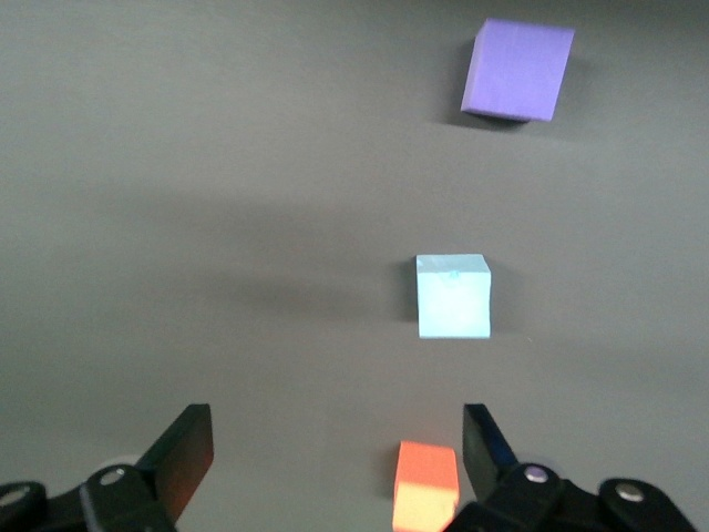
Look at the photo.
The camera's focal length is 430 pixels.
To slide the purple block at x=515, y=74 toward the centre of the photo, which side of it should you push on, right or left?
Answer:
right
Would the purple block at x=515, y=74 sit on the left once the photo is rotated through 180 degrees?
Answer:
yes
